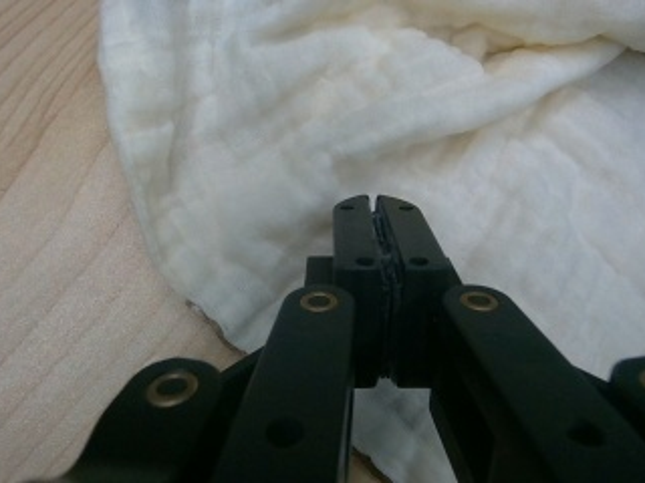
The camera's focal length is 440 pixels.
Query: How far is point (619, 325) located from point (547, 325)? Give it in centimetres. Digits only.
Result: 2.0
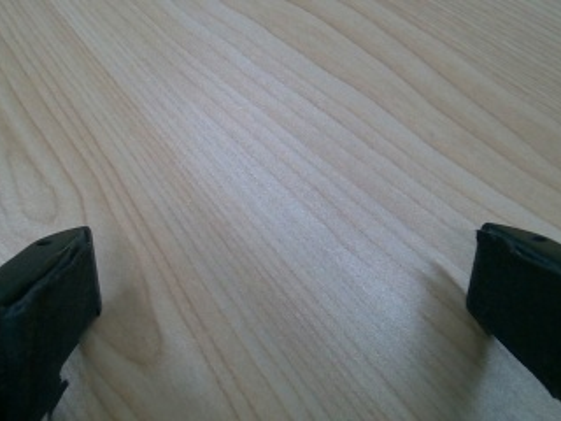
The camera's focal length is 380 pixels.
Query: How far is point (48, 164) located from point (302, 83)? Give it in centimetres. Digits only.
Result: 8.6
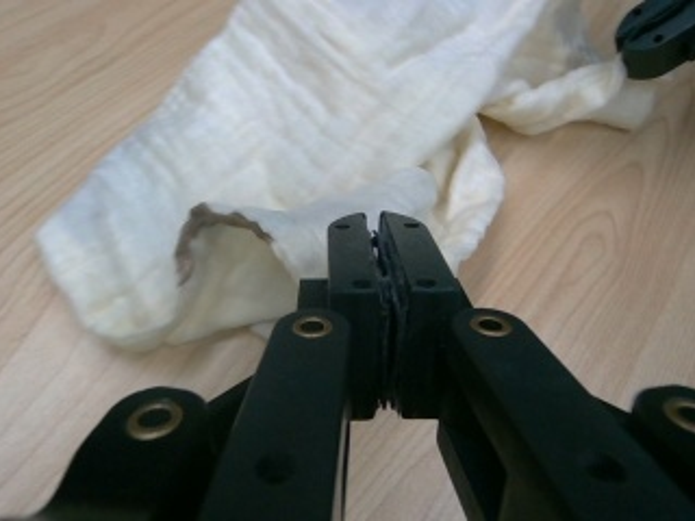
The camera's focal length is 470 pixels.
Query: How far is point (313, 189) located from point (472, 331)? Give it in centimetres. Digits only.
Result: 11.2
